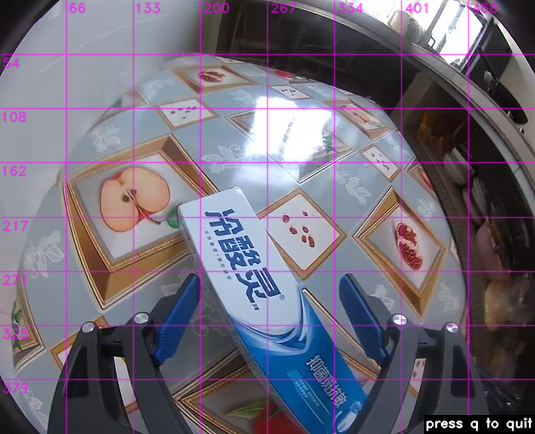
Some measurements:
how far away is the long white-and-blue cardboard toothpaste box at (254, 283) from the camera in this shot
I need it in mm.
114 mm

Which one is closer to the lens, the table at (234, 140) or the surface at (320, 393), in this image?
The surface at (320, 393)

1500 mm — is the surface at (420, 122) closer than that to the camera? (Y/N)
Y

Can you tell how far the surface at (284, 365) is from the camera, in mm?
94 mm

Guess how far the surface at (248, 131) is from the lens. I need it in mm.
231 mm

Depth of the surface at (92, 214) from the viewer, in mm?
127 mm

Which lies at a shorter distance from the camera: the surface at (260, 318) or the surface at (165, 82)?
The surface at (260, 318)

